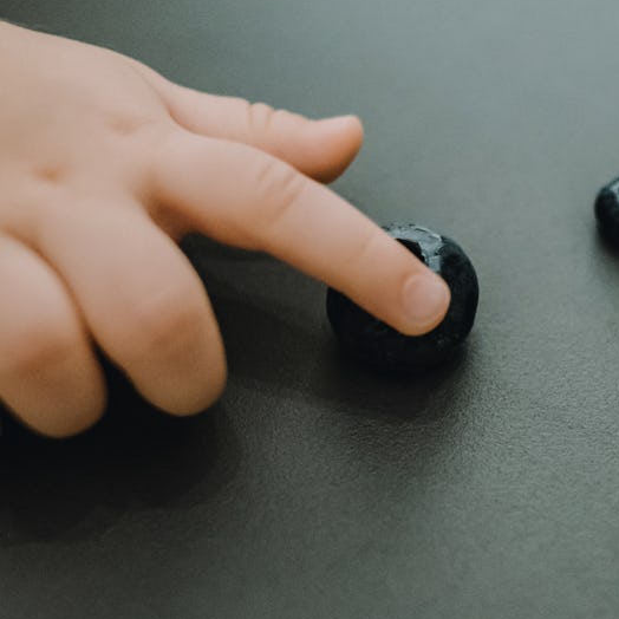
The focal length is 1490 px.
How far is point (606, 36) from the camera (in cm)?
22.7
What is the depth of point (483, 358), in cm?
18.1
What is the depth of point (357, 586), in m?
0.16
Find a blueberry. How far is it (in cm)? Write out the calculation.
Position in the image: (392, 341)
Opposite edges: (357, 359), (467, 256)
Apparent size = sqrt((467 - 357)**2 + (359 - 256)**2) = 151 px
Real size ~ 1.8 cm
Distance = focal length * real size / apparent size = 1490 * 1.8 / 151 = 17.8 cm
